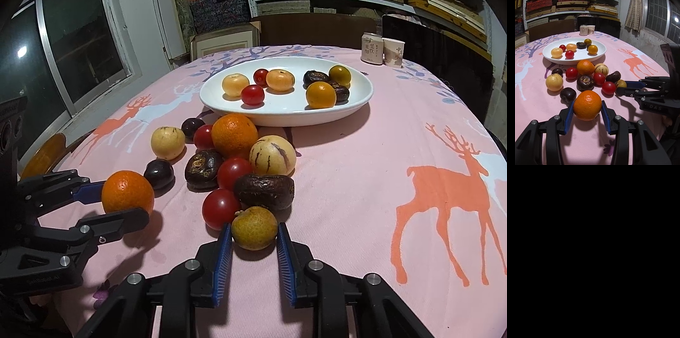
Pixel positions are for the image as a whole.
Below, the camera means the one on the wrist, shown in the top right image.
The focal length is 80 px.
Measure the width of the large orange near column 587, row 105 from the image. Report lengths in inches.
1.5
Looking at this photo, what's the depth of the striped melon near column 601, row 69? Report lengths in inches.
7.7
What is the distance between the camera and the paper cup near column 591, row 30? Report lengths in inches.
21.4
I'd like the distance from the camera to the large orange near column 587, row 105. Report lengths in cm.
9.5
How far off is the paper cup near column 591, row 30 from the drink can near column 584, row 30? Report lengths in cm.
7.3
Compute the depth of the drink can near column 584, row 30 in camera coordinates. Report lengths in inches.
20.3
